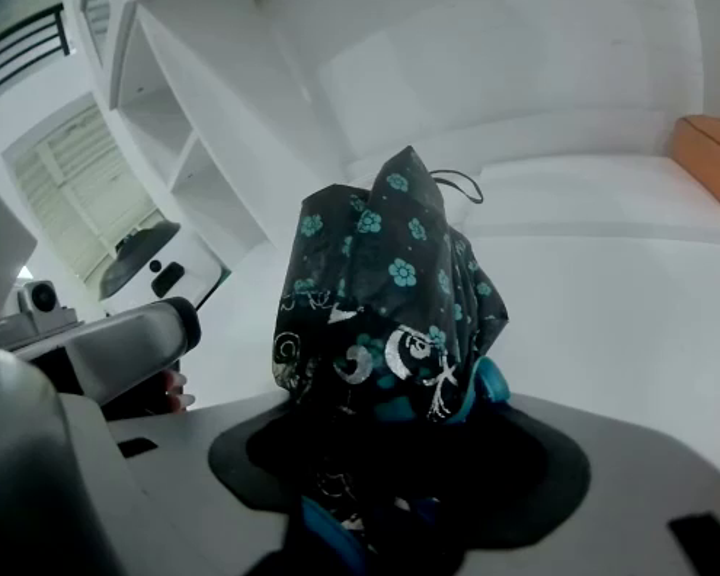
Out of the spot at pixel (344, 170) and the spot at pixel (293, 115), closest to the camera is the spot at pixel (293, 115).
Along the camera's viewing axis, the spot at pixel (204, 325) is 41.7 cm out.
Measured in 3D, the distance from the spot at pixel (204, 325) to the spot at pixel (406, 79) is 60.1 cm.
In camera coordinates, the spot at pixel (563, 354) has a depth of 10.4 cm.
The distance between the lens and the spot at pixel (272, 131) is 32.5 cm.
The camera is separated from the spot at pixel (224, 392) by 25.4 cm.
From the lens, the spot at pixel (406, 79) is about 28.0 cm away.
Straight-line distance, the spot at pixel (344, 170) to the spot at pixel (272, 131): 18.6 cm.
